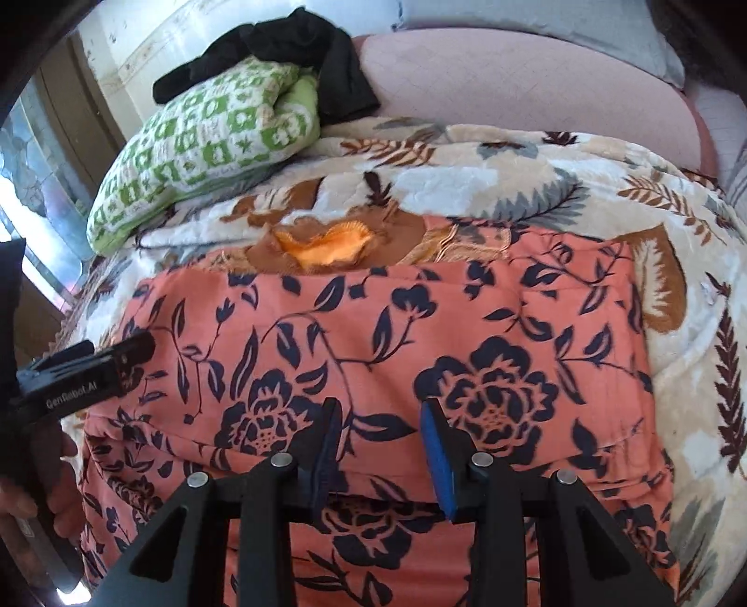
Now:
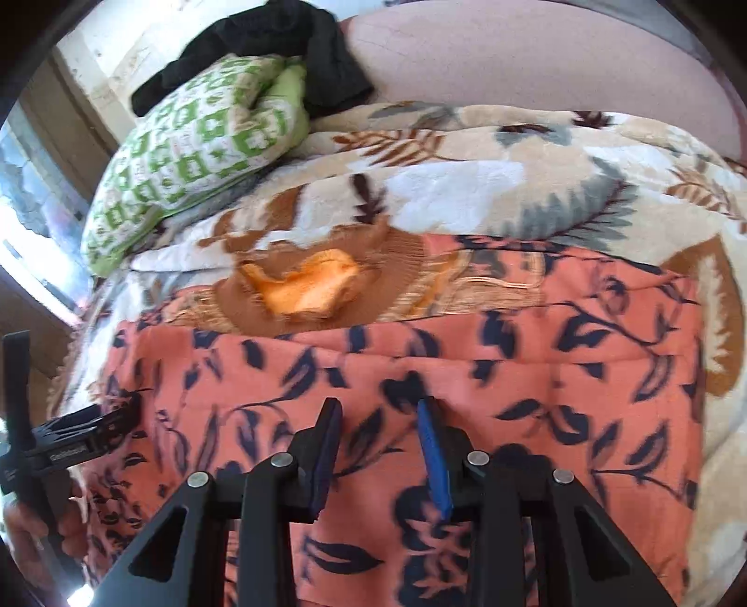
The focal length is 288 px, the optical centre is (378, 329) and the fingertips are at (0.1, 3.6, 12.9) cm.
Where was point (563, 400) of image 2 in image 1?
[529, 313]
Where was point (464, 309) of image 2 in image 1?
[454, 261]
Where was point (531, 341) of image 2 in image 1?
[503, 278]
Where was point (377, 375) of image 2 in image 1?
[394, 287]
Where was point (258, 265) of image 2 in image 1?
[287, 232]
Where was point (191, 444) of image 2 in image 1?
[225, 367]
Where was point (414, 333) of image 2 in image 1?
[420, 270]
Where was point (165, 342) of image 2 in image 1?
[193, 284]
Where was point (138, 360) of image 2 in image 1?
[161, 298]
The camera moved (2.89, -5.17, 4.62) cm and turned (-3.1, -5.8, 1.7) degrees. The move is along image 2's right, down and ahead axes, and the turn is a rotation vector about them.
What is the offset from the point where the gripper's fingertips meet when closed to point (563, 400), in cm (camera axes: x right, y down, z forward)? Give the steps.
In image 1: (529, 313)
Lens distortion: too large to triangulate
Estimated depth ≈ 10.0 cm
Right of the camera ≈ 7.7 cm
Down from the camera ≈ 3.0 cm
From the fingertips = (right, down, depth) − fingertips = (7.7, 3.0, 10.0) − (0.1, 3.6, 12.9) = (7.6, -0.6, -2.9) cm
Would closing now pinch that exact spot? no
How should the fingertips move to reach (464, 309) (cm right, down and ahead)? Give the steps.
In image 1: (454, 261)
Lens distortion: small
With the camera's turn undone = (454, 261) rotated by (3.1, 5.8, -1.7) degrees = (485, 239)
Parallax in y = 239 − 309 = -70 px
Pixels from centre = 239 − 329 = -90 px
Depth = (focal length × move down − pixels from centre × move ahead) / parallax = (288 × (-5.17) − (-90) × 4.62) / (-70) = (-1488.96 − (-415.8)) / (-70) = -1073.16 / (-70) = 15.3 cm
Right of the camera = (x − centre x) × depth / focal length = (464 − 378) × 15.3 / 288 = 4.6 cm
Down from the camera = (y − centre y) × depth / focal length = (309 − 329) × 15.3 / 288 = -1.1 cm
From the fingertips = (right, down, depth) − fingertips = (4.6, -1.1, 15.3) − (0.1, 3.6, 12.9) = (4.5, -4.7, 2.4) cm
Would closing now pinch that exact spot? no
